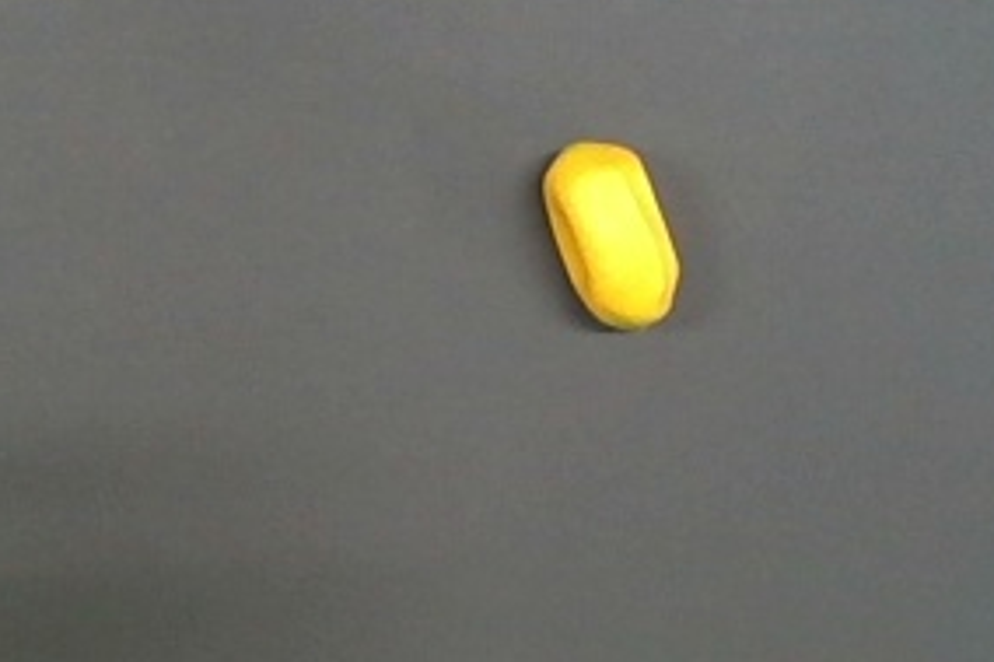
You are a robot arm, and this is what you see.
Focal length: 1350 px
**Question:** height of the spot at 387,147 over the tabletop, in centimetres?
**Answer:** 0.0 cm

